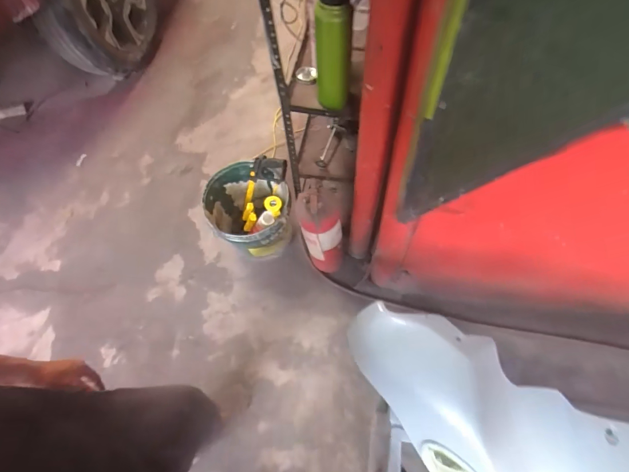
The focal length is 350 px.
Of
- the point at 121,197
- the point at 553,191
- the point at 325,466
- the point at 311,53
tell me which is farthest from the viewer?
the point at 121,197

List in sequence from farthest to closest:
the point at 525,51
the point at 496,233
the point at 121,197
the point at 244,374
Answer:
the point at 121,197 > the point at 244,374 > the point at 496,233 > the point at 525,51

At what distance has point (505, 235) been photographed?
894mm

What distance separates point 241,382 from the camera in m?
1.24

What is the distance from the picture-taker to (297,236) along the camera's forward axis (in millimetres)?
1424

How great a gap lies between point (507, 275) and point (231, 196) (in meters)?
1.00

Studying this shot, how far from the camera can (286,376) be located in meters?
1.24

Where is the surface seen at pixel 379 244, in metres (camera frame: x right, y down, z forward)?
(0.196, 0.025, 1.051)

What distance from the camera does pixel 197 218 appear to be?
1527 mm

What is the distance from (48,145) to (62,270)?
0.67m

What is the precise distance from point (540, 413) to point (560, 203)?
438 mm

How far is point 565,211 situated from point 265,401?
1.05 meters

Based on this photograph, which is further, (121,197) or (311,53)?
(121,197)

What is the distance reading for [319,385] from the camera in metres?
1.21

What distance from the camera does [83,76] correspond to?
1868mm

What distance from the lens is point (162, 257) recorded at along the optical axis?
1502 mm

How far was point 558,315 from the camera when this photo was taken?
1193 millimetres

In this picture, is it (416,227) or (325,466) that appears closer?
(416,227)

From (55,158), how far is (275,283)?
1267mm

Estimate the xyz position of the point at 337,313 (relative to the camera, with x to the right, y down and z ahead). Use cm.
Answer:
(8.6, 28.5, 129.6)

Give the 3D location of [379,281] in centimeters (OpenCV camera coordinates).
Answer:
(23.6, 16.3, 125.4)

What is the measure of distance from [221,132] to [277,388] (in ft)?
3.91

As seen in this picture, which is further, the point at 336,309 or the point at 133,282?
the point at 133,282
